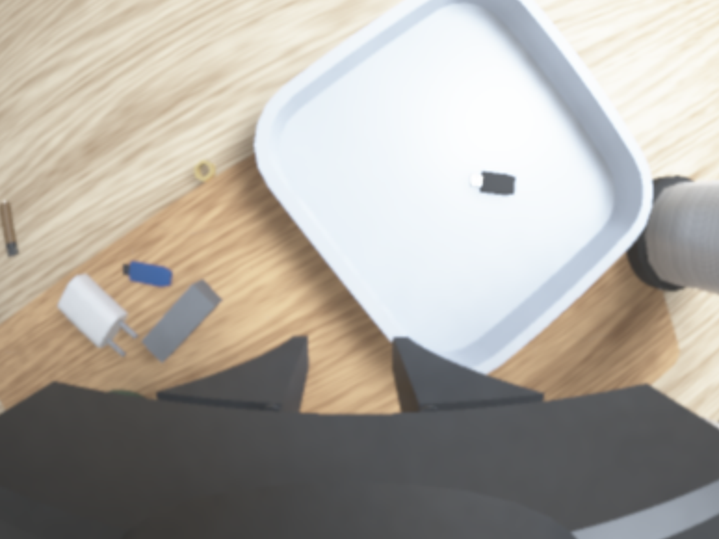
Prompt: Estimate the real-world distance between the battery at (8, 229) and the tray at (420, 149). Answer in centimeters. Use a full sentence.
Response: The Euclidean distance from the battery at (8, 229) to the tray at (420, 149) measures 32.4 cm.

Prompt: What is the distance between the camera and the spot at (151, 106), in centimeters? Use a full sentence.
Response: By my estimate, the spot at (151, 106) is 26.2 cm from the camera.

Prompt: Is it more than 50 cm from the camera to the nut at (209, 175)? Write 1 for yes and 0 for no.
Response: 0

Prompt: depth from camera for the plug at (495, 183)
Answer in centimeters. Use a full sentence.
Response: From the viewpoint of this photo, the plug at (495, 183) is 26.7 cm away.

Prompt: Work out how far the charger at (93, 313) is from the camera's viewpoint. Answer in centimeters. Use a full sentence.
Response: The charger at (93, 313) has a depth from the camera of 25.7 cm.

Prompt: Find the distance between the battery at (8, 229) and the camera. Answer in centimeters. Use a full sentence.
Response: The battery at (8, 229) has a depth from the camera of 26.2 cm.

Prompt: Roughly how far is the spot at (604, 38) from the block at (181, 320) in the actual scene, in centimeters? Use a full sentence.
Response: Taking depth into account, the spot at (604, 38) and the block at (181, 320) are 37.3 cm apart.

